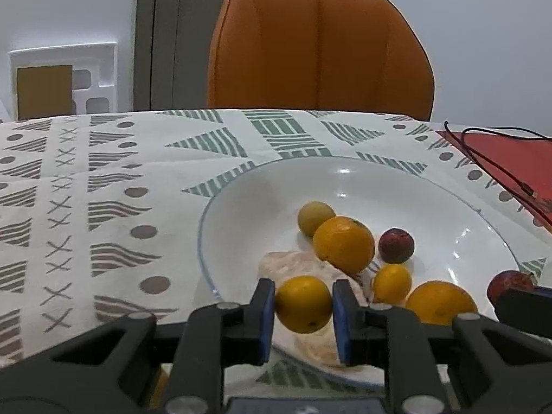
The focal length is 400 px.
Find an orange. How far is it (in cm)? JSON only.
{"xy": [341, 241], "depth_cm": 24.5}
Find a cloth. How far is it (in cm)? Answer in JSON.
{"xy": [19, 236], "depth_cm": 23.0}
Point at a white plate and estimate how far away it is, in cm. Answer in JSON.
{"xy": [248, 221], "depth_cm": 26.3}
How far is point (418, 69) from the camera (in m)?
0.774
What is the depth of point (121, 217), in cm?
26.4
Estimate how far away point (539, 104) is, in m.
0.866
